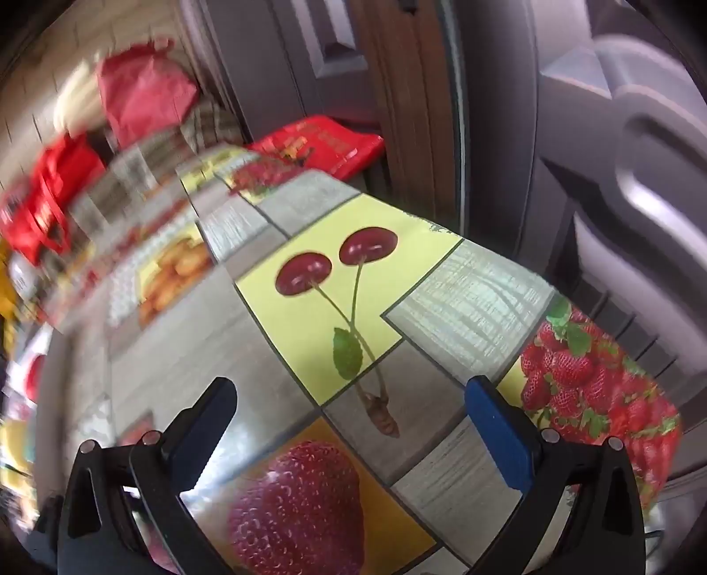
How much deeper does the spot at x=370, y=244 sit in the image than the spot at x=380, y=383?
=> 5.2 cm
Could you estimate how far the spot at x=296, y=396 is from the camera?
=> 12.0 cm
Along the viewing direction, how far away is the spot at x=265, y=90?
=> 53.7 cm
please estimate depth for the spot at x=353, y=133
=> 53.2 cm
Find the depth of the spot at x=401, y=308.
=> 13.4 cm
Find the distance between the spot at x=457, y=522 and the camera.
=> 7.0 cm
